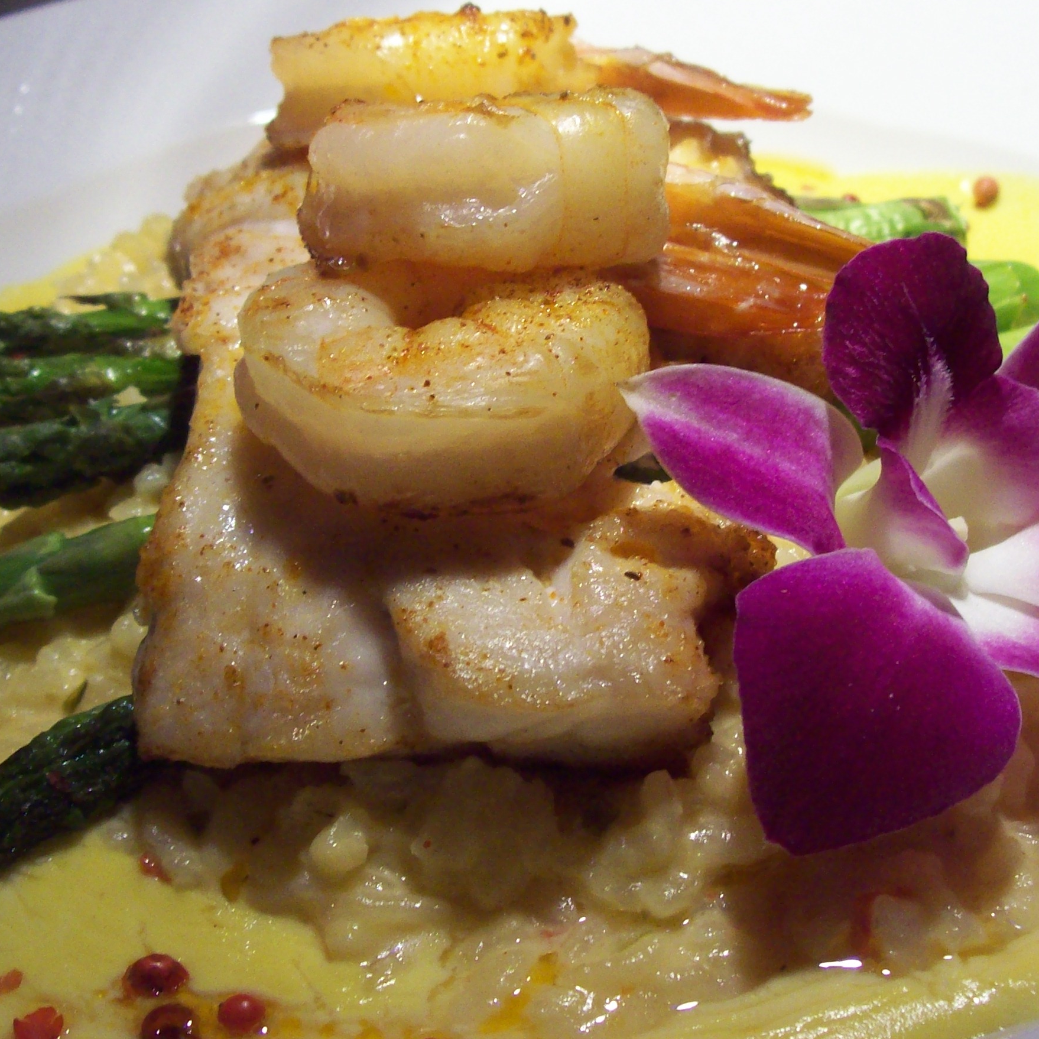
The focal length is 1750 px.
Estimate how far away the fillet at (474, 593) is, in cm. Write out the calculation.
Opposite edges: (143, 550), (774, 550)
Physical size ~ 7.4 cm
Size in the image = 774 - 143 = 631 px
Depth = focal length * physical size / size in the image = 1750 * 7.4 / 631 = 20.5 cm
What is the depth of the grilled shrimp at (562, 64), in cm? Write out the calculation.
Opposite edges: (273, 121), (808, 94)
Physical size ~ 7.2 cm
Size in the image = sqrt((808 - 273)**2 + (121 - 94)**2) = 536 px
Depth = focal length * physical size / size in the image = 1750 * 7.2 / 536 = 23.5 cm
